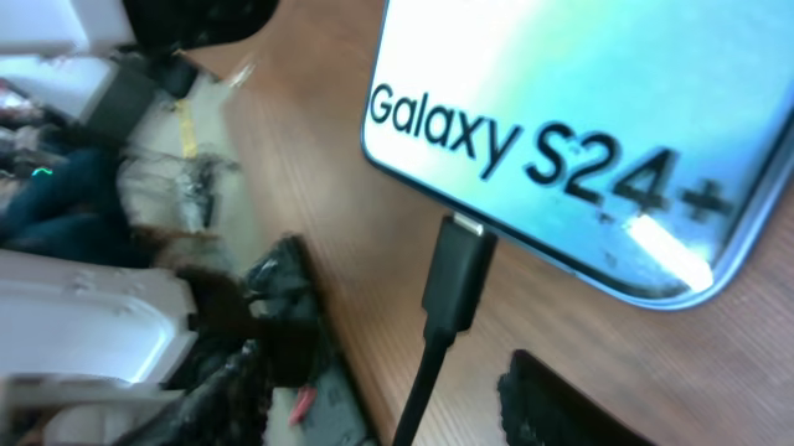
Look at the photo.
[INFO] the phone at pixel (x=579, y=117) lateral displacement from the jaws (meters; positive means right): 0.024
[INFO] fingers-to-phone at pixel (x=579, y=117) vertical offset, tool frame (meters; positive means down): -0.062
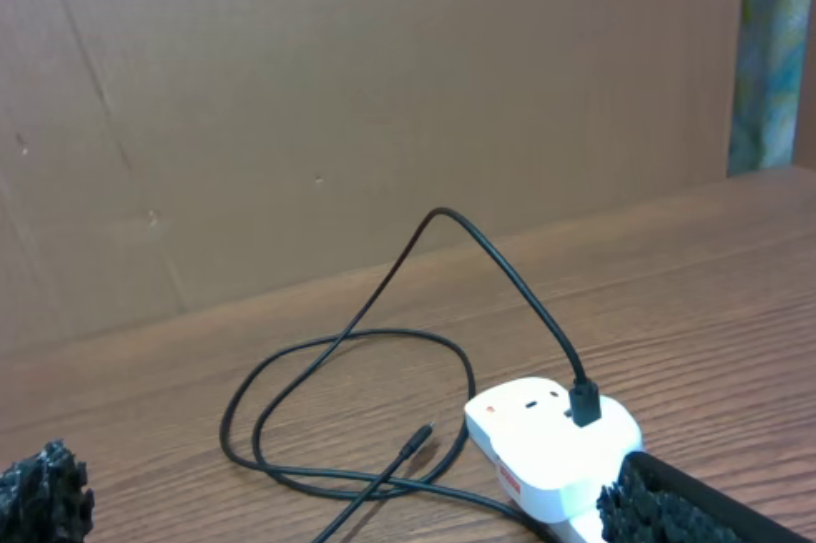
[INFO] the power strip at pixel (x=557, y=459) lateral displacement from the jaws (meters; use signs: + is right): 0.094
